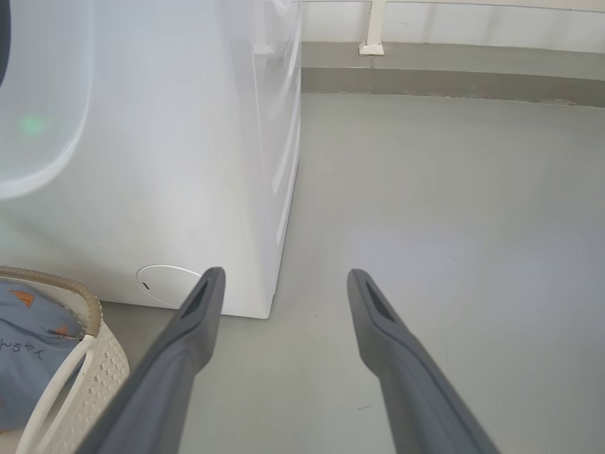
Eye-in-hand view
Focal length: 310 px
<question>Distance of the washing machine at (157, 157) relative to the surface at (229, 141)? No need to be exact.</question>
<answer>about 59 mm</answer>
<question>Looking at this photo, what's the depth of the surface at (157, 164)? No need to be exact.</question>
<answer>about 220 mm</answer>
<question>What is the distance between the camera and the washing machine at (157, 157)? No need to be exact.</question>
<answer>about 217 mm</answer>
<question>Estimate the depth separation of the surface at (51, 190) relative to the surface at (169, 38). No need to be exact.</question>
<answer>about 91 mm</answer>
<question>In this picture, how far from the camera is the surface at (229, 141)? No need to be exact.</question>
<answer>about 203 mm</answer>
